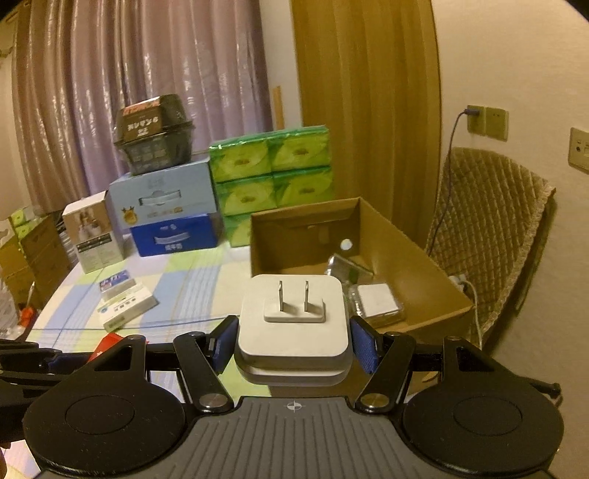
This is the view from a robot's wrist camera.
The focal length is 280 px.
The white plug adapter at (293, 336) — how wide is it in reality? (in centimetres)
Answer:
about 5.0 cm
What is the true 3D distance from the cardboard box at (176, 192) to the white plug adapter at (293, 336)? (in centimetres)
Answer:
about 57.1 cm
